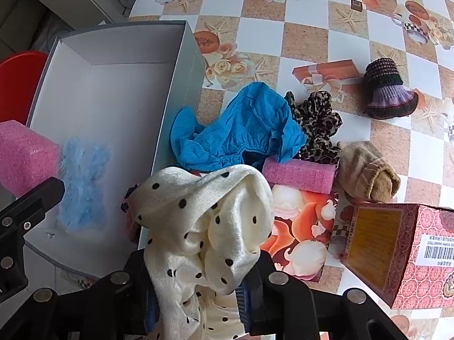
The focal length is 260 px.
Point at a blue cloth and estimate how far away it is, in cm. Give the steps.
Pixel: (236, 128)
Edge pixels: (174, 157), (292, 114)
Span in the image = √((292 - 174)² + (157 - 114)²) = 126 px
Physical span ≈ 11.9 cm
Distance = focal length · physical span / span in the image = 260 · 11.9 / 126 = 24.6 cm
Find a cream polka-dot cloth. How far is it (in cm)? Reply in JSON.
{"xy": [202, 233], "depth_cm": 9.2}
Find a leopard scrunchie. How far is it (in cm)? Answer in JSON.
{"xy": [318, 124], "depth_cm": 27.5}
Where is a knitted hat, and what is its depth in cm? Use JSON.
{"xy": [387, 90], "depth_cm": 23.8}
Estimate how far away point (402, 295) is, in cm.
12.1
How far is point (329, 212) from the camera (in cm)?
22.0
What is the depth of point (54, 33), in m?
1.211
